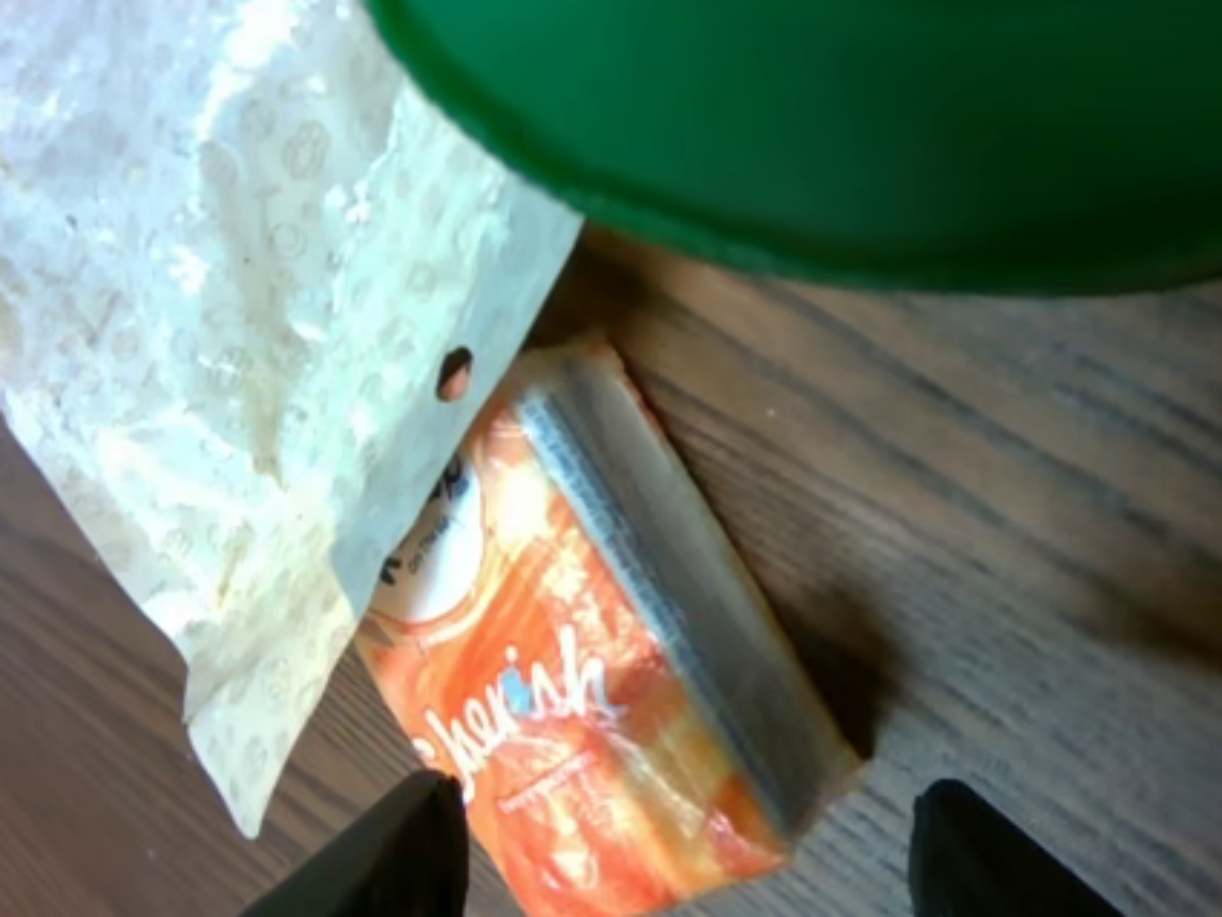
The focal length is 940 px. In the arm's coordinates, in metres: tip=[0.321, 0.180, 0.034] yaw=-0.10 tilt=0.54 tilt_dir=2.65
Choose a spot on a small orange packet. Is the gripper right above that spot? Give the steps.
Small orange packet: pixel (605, 685)
Where the gripper would land: (844, 668)
Error right in the image: about -0.021 m
Error up in the image: about 0.004 m
Image right, in the arm's axes = (cos(yaw), sin(yaw)) = (cos(-0.10), sin(-0.10)) = (0.995, -0.100)
Image up, in the arm's axes = (-sin(yaw), cos(yaw)) = (0.100, 0.995)
Move = error right * image right + error up * image up = -0.021 * (0.995, -0.100) + 0.004 * (0.100, 0.995) = (-0.020, 0.006) m
New position = tip + move = (0.321, 0.180) + (-0.020, 0.006) = (0.301, 0.186) m
Length of the move = sqrt((-0.020)^2 + 0.006^2) = 0.021 m
Lined up (within 0.02 m)? 0.021 >= 0.02, so no
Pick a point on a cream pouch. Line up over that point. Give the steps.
Cream pouch: pixel (162, 311)
Where the gripper would land: (844, 668)
Error right in the image: about -0.106 m
Error up in the image: about 0.049 m
Image right, in the arm's axes = (cos(yaw), sin(yaw)) = (cos(-0.10), sin(-0.10)) = (0.995, -0.100)
Image up, in the arm's axes = (-sin(yaw), cos(yaw)) = (0.100, 0.995)
Move = error right * image right + error up * image up = -0.106 * (0.995, -0.100) + 0.049 * (0.100, 0.995) = (-0.101, 0.059) m
New position = tip + move = (0.321, 0.180) + (-0.101, 0.059) = (0.220, 0.239) m
Length of the move = sqrt((-0.101)^2 + 0.059^2) = 0.117 m
Already lined up (within 0.02 m)? 0.117 >= 0.02, so no
